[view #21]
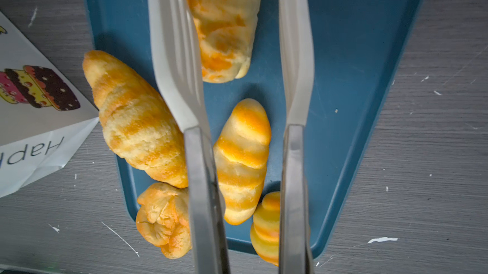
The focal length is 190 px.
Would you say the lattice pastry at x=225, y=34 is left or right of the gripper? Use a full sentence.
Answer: To line up with the lattice pastry at x=225, y=34, the gripper must shift left.
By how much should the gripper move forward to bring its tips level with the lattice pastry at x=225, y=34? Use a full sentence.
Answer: Only counting the approach direction, the lattice pastry at x=225, y=34 is forward of the fingertip plane by 8.5 cm.
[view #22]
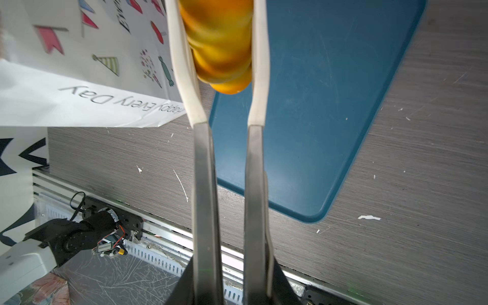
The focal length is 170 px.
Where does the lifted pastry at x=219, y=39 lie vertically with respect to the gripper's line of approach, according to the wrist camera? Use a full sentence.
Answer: In the eye-in-hand camera, the up/down gap between the gripper's aim and the lifted pastry at x=219, y=39 is 9.7 cm up.
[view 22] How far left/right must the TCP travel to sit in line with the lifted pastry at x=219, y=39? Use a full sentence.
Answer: Measured left/right from the fingertips, the lifted pastry at x=219, y=39 sits 0.5 cm left.
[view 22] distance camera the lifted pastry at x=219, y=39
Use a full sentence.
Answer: The z-distance from the camera to the lifted pastry at x=219, y=39 is 8.7 cm.
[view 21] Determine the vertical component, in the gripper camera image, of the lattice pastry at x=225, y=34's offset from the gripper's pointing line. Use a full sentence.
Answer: The TCP, moving up or down in the tool frame to center on the lattice pastry at x=225, y=34, needs to go 10.0 cm up.
